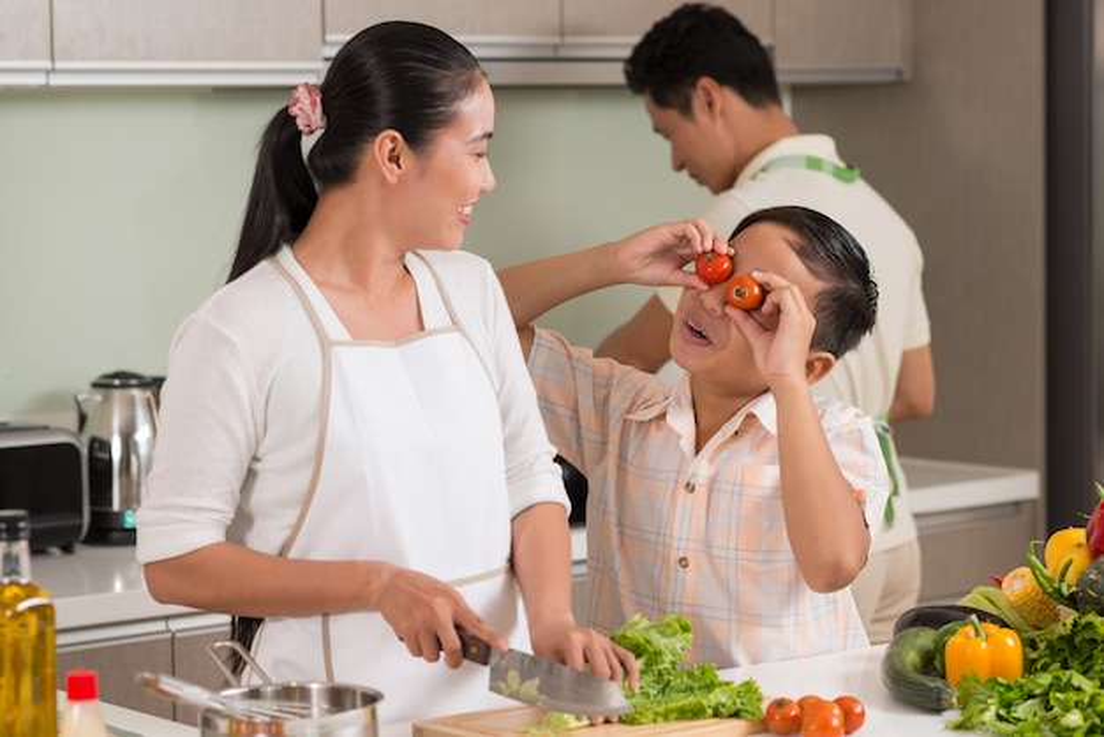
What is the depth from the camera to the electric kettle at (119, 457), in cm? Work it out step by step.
Edges: (121, 371), (99, 543)
True size parallel to the image plane ≈ 24.3 cm
Apparent size = √((121 − 99)² + (543 − 371)²) = 173 px
Focal length ≈ 2650 px
Distance from the camera = focal length × true size / apparent size = 2650 × 24.3 / 173 = 372.2 cm
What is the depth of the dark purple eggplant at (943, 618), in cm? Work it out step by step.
Edges: (894, 630), (1007, 623)
True size parallel to the image plane ≈ 11.4 cm
Apparent size = √((1007 − 894)² + (630 − 623)²) = 113 px
Distance from the camera = focal length × true size / apparent size = 2650 × 11.4 / 113 = 267.3 cm
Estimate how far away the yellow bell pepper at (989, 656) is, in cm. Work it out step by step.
Edges: (944, 652), (1023, 652)
True size parallel to the image plane ≈ 7.6 cm
Apparent size = 1023 − 944 = 79 px
Distance from the camera = focal length × true size / apparent size = 2650 × 7.6 / 79 = 254.9 cm
